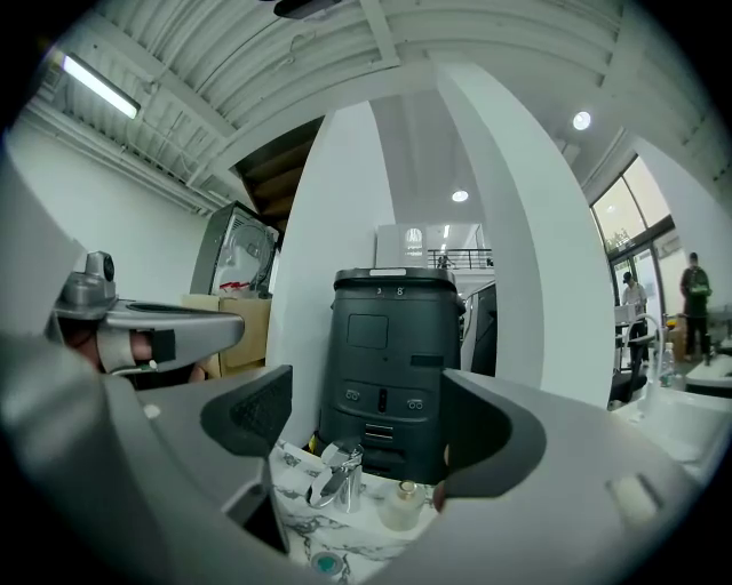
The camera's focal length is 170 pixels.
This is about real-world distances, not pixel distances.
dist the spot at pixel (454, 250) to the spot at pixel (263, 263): 513 cm
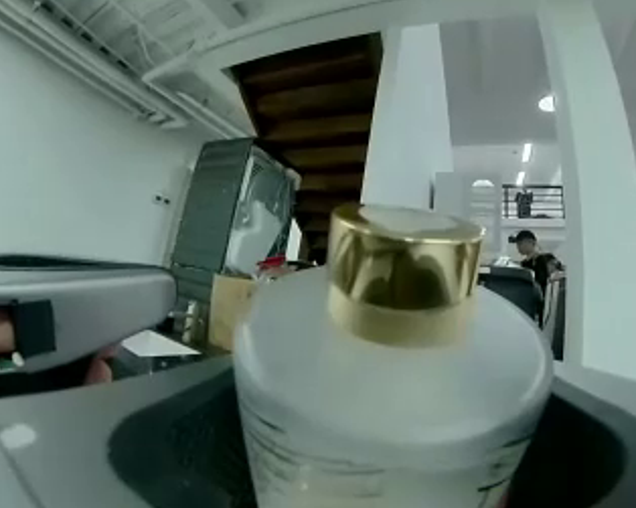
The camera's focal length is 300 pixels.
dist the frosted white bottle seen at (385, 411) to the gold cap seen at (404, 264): 3 cm
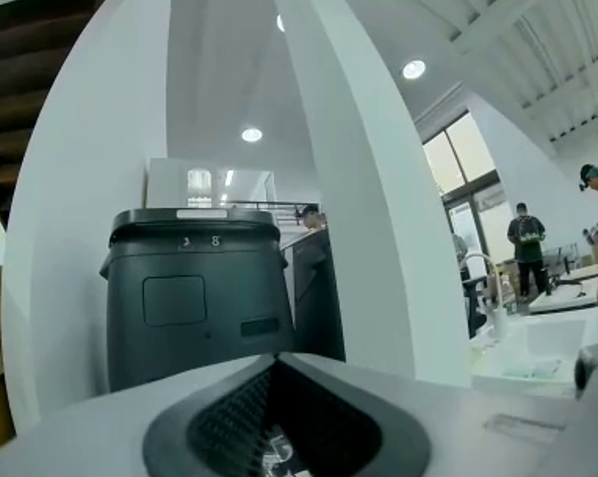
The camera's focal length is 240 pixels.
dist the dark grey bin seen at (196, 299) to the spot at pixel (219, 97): 513 cm
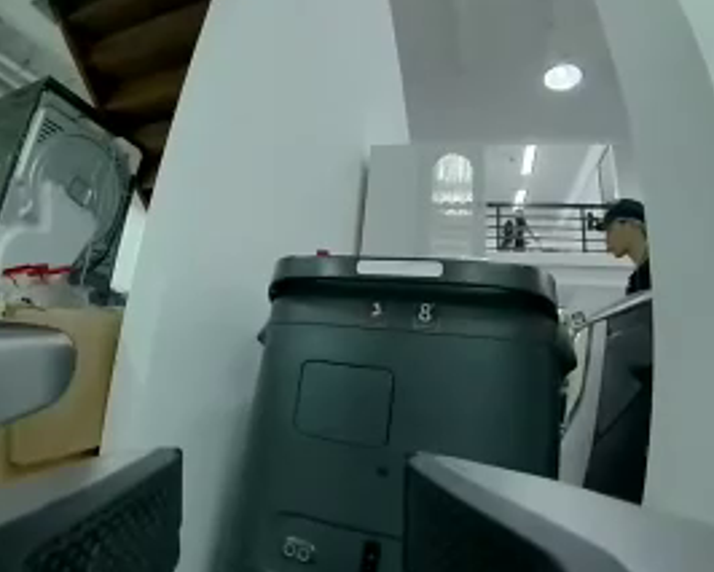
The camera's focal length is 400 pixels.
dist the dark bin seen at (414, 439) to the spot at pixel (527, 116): 598 cm
